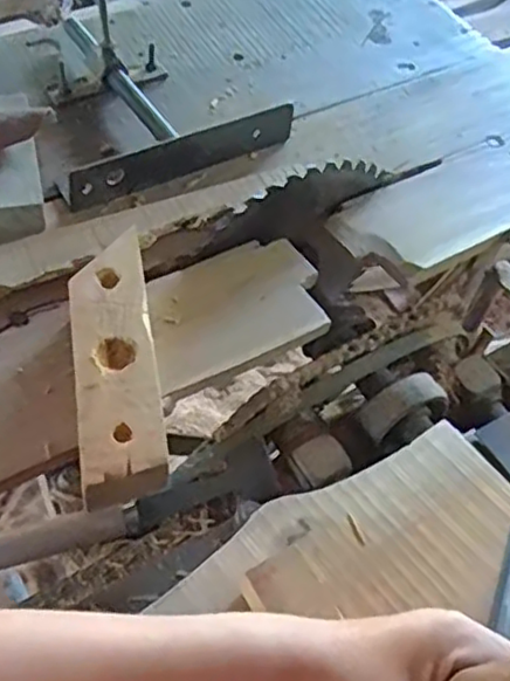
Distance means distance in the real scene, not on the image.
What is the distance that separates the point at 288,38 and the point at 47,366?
1.823 ft

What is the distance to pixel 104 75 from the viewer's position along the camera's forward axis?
0.810 meters

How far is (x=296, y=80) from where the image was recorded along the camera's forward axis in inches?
34.76

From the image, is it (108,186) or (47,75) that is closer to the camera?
(108,186)

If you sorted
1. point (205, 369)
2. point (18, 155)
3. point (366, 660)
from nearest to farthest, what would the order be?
point (366, 660) < point (205, 369) < point (18, 155)

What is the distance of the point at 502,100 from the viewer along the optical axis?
0.899 m

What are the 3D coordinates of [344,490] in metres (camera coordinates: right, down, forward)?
(0.071, 0.120, 0.599)

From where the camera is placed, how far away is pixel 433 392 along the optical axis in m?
0.692

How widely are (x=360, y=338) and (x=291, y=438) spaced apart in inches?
4.68

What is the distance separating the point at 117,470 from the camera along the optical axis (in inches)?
20.13

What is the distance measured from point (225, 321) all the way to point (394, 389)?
0.169 m

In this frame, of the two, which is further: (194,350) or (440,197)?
(440,197)

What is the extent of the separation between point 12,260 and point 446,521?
0.421 meters

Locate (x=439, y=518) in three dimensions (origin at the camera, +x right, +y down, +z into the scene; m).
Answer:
(0.144, 0.140, 0.591)

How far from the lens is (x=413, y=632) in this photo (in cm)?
33.5

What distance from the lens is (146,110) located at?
808 mm

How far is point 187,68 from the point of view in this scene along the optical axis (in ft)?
2.843

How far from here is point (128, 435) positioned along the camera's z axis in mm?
530

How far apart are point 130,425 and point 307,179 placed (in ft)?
1.003

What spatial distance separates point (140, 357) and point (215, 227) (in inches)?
7.45

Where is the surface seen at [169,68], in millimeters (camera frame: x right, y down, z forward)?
(-101, -320, 863)

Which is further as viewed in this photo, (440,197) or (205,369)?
(440,197)

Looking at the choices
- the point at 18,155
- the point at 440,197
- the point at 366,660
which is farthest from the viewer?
the point at 440,197
